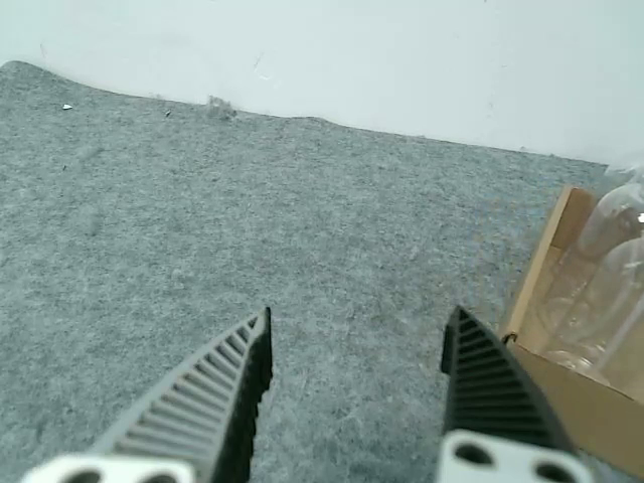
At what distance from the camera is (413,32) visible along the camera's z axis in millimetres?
417

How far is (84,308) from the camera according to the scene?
273 millimetres

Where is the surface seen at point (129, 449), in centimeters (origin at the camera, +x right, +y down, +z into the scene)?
(-3.1, 3.5, 7.7)

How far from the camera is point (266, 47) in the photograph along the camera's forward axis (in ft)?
1.46

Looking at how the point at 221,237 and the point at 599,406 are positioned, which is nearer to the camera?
the point at 599,406

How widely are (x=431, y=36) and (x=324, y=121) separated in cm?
12.9

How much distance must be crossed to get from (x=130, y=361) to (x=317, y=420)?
0.352 feet

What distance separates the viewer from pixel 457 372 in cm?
10.4

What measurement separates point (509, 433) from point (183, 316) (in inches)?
8.80

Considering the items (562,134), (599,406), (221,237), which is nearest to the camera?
(599,406)

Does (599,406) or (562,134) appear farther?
(562,134)

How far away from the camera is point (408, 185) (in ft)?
1.30

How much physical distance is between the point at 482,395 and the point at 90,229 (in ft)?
0.98

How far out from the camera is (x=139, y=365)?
0.25 metres

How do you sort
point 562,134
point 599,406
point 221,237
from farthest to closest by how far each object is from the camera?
point 562,134 > point 221,237 > point 599,406

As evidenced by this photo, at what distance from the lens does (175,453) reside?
7.7 centimetres

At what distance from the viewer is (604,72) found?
404 mm

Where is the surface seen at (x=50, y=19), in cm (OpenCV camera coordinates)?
(-26.5, -22.4, 46.4)

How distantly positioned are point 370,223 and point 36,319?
0.23 m

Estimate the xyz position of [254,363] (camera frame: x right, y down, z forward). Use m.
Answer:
(-0.013, 0.028, 0.103)

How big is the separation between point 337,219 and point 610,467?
22.3 cm

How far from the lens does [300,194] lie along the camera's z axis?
36.9cm

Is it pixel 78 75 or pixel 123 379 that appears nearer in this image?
pixel 123 379
